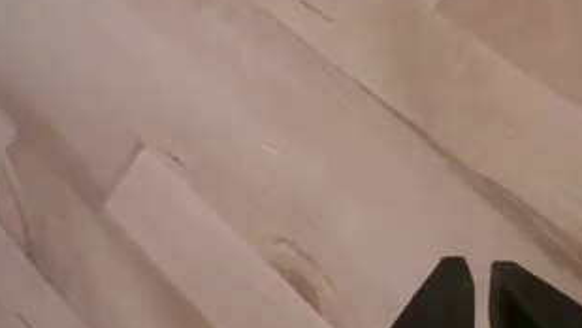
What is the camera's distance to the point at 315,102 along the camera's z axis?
0.978 feet

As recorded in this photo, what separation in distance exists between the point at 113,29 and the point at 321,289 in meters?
0.191

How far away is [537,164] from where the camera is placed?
0.244 m

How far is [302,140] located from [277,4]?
72mm

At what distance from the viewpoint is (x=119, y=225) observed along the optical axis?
0.340 meters

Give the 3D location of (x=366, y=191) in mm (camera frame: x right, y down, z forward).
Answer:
(35, 13, 278)

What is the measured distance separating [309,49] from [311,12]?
0.76 inches

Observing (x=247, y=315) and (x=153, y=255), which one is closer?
(x=247, y=315)

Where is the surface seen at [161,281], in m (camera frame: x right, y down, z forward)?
(-0.063, 0.060, 0.323)

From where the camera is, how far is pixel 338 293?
0.908 feet

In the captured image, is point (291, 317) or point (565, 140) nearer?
point (565, 140)

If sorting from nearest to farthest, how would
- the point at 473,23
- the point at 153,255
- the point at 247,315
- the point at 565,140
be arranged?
the point at 565,140, the point at 473,23, the point at 247,315, the point at 153,255

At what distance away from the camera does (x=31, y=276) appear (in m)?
0.363

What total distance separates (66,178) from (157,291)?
88 millimetres

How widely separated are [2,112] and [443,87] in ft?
0.869

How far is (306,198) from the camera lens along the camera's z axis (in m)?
0.292

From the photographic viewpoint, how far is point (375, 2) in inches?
11.47

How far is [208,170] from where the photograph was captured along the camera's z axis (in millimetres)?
320

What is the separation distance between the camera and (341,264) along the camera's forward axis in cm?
27.8

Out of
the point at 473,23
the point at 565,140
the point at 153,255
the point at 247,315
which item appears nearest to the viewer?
the point at 565,140

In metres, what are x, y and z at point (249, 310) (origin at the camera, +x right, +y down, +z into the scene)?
(-0.018, 0.070, 0.297)

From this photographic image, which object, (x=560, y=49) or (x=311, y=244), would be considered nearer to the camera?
(x=560, y=49)

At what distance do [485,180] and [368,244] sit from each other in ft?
0.197
